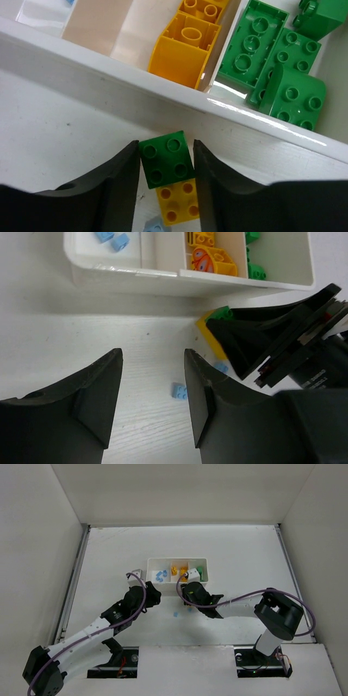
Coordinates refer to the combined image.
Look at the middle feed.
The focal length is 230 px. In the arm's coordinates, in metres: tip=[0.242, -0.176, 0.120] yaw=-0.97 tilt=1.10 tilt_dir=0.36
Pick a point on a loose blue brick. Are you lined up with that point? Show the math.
Loose blue brick: pixel (180, 390)
Where the gripper would land if lowered straight down: (115, 358)
Error right in the picture ≈ 0.079 m
Error up in the picture ≈ -0.038 m
Picture right, in the arm's axes = (cos(yaw), sin(yaw)) = (cos(-0.97), sin(-0.97)) = (0.565, -0.825)
Picture up, in the arm's axes = (-sin(yaw), cos(yaw)) = (0.825, 0.565)
Move = error right * picture right + error up * picture up = 0.079 * (0.565, -0.825) + (-0.038) * (0.825, 0.565) = (0.013, -0.087) m
Target = tip + move = (0.242, -0.176) + (0.013, -0.087) = (0.255, -0.263) m
Distance to move = sqrt(0.013^2 + (-0.087)^2) = 0.088 m
Lined up (within 0.02 m)? 0.088 >= 0.02, so no
